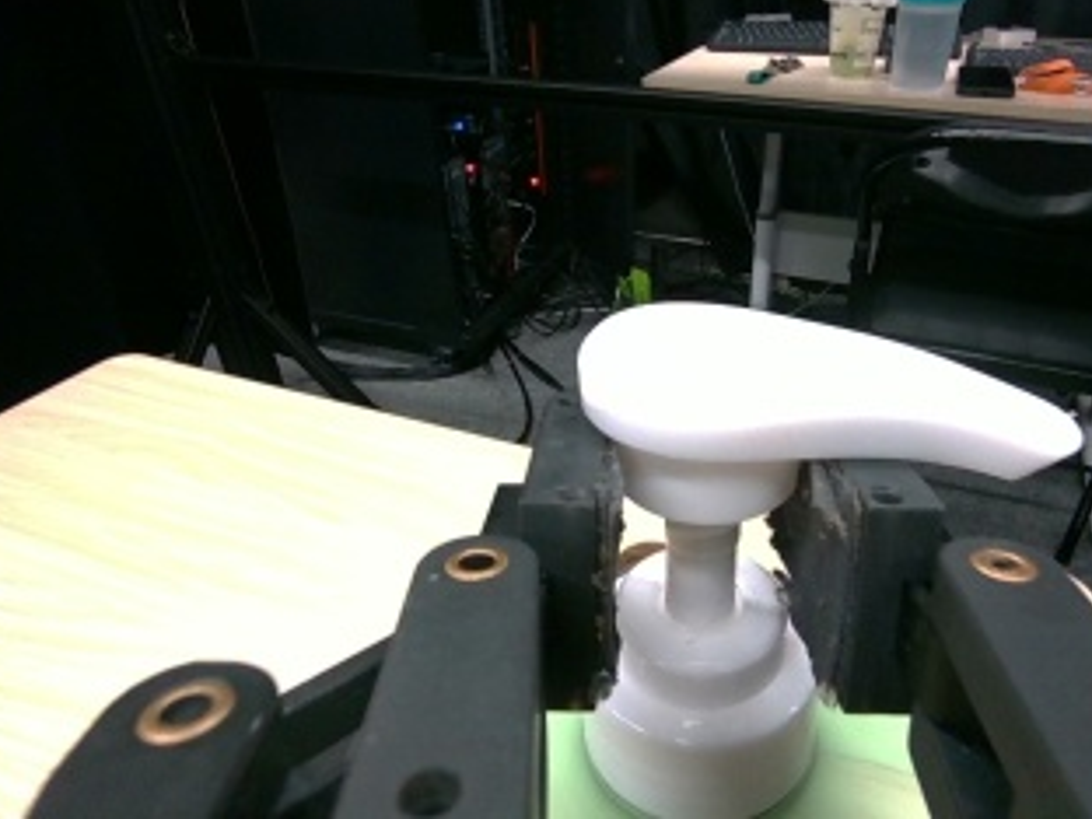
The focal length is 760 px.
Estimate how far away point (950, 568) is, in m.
0.070
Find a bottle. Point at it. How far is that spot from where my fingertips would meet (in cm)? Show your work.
Where the fingertips would meet: pixel (692, 442), depth ≈ 11.2 cm
Bottle: pixel (915, 50), depth ≈ 106.1 cm
Ahead = object depth − fingertip depth = 106.1 − 11.2 = 94.9 cm
Right of the fingertips ≈ 38.8 cm
Down from the fingertips ≈ -49.3 cm
Straight-line distance = √(ahead² + right² + down²) = √(94.9² + 38.8² + (-49.3)²) = 113.8 cm
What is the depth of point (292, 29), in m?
1.404
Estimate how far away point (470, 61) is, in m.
1.980
